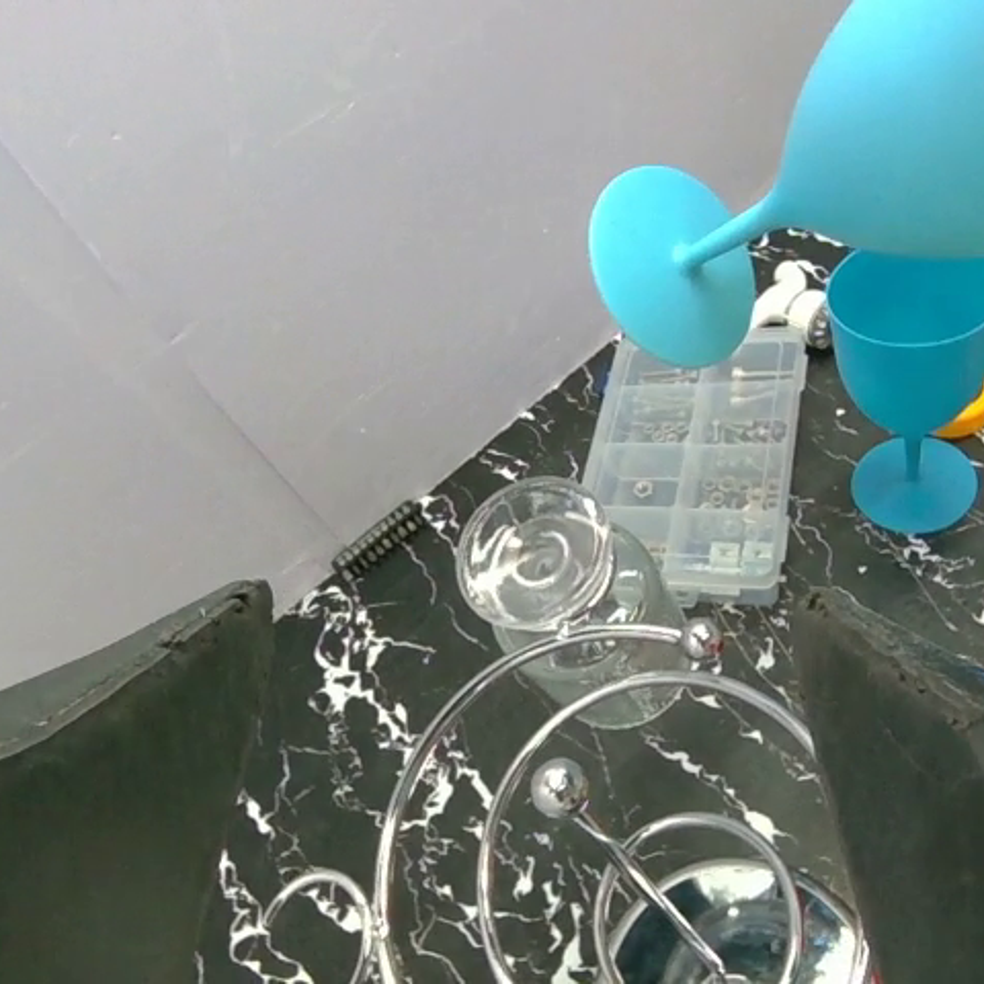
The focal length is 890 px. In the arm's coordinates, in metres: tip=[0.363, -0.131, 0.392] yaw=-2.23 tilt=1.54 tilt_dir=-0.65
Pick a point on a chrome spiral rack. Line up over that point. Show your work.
Chrome spiral rack: pixel (767, 933)
Where the gripper would land: (776, 983)
Gap right in the image: about -0.001 m
Gap up in the image: about 0.023 m
Image right, in the arm's axes = (cos(yaw), sin(yaw)) = (cos(-2.23), sin(-2.23)) = (-0.612, -0.790)
Image up, in the arm's axes = (-sin(yaw), cos(yaw)) = (0.790, -0.612)
Move = gap right * image right + gap up * image up = -0.001 * (-0.612, -0.790) + 0.023 * (0.790, -0.612) = (0.019, -0.013) m
Target = tip + move = (0.363, -0.131) + (0.019, -0.013) = (0.382, -0.144) m
Distance to move = sqrt(0.019^2 + (-0.013)^2) = 0.023 m
Lined up before moving (within 0.02 m)? 0.023 >= 0.02, so no
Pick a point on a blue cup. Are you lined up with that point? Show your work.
Blue cup: pixel (913, 306)
Where the gripper would land: (776, 983)
Gap right in the image: about 0.135 m
Gap up in the image: about 0.298 m
Image right, in the arm's axes = (cos(yaw), sin(yaw)) = (cos(-2.23), sin(-2.23)) = (-0.612, -0.790)
Image up, in the arm's axes = (-sin(yaw), cos(yaw)) = (0.790, -0.612)
Move = gap right * image right + gap up * image up = 0.135 * (-0.612, -0.790) + 0.298 * (0.790, -0.612) = (0.153, -0.289) m
Target = tip + move = (0.363, -0.131) + (0.153, -0.289) = (0.516, -0.420) m
Distance to move = sqrt(0.153^2 + (-0.289)^2) = 0.327 m
Lined up (within 0.02 m)? 0.327 >= 0.02, so no
